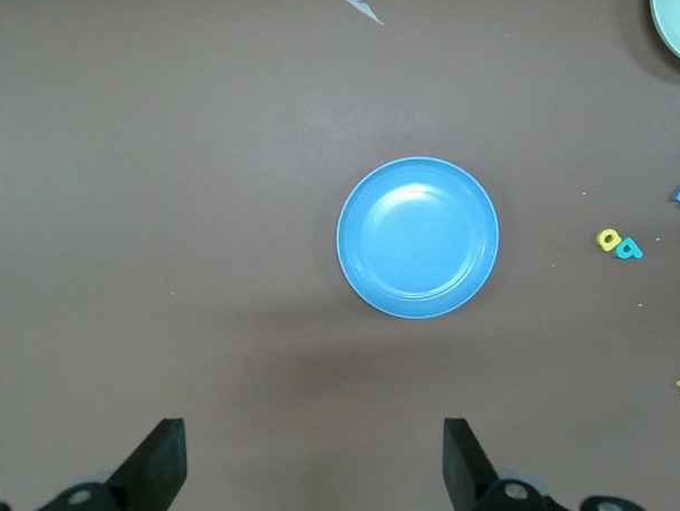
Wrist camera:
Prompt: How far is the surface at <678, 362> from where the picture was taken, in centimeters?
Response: ~56.5 centimeters

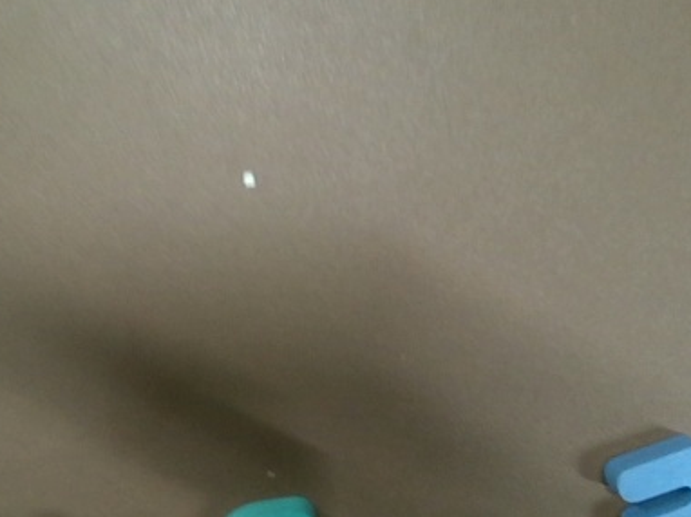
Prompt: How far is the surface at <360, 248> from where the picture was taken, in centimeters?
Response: ~16.4 centimeters

